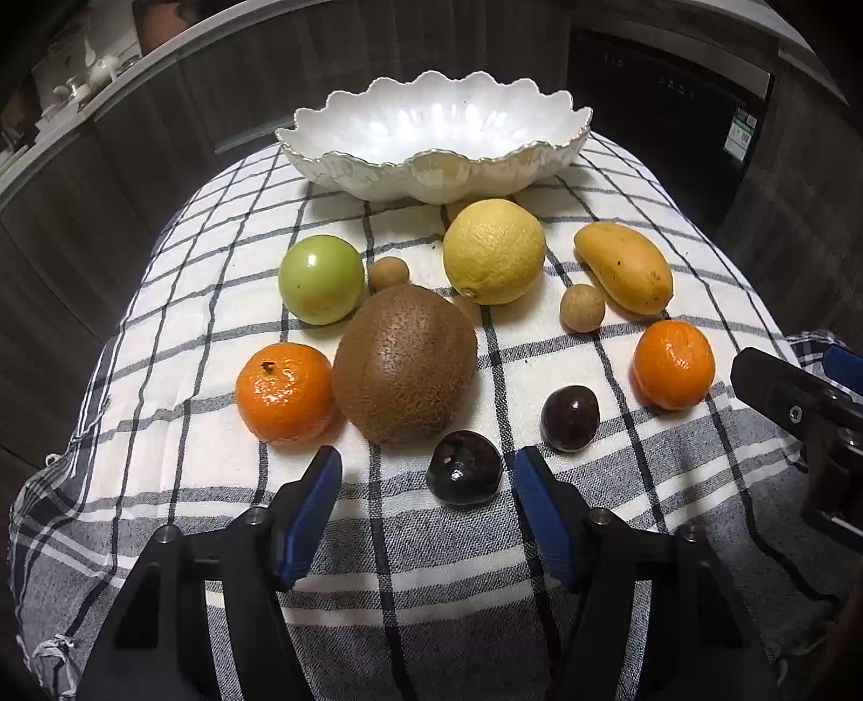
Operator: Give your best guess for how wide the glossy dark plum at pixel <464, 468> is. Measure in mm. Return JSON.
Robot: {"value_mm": 28}
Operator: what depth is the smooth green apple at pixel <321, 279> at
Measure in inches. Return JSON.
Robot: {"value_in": 6.0}
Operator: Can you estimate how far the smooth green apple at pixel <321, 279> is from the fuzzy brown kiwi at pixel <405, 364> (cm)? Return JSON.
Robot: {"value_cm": 7.2}
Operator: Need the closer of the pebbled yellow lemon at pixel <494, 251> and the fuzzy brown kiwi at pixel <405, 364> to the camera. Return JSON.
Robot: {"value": "fuzzy brown kiwi"}
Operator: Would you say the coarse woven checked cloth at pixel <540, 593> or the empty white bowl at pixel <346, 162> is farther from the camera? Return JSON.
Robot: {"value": "empty white bowl"}
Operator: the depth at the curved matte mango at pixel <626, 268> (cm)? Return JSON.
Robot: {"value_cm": 15.6}
